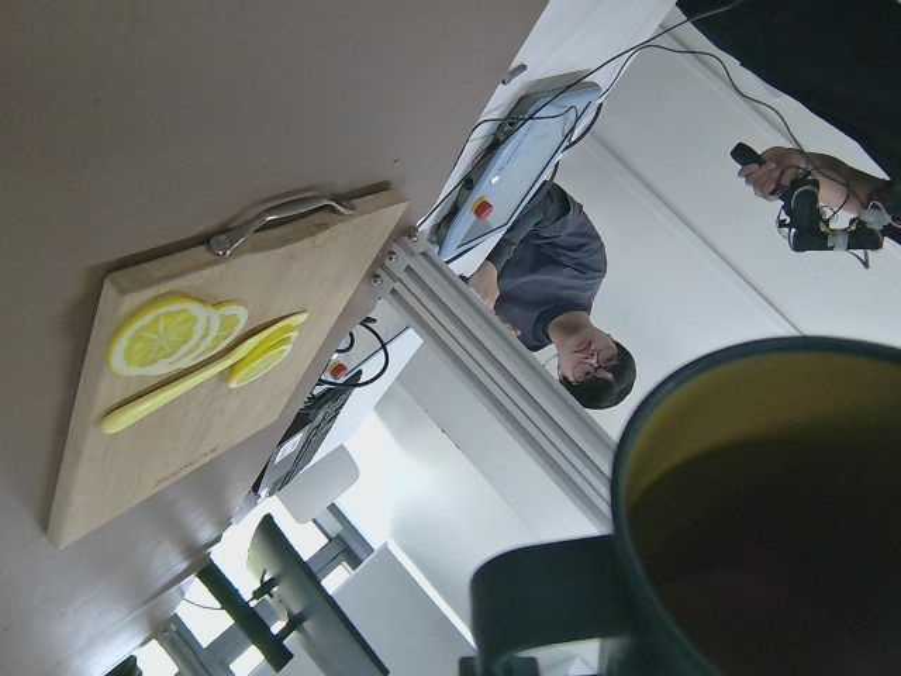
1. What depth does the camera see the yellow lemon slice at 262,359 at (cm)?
50.5
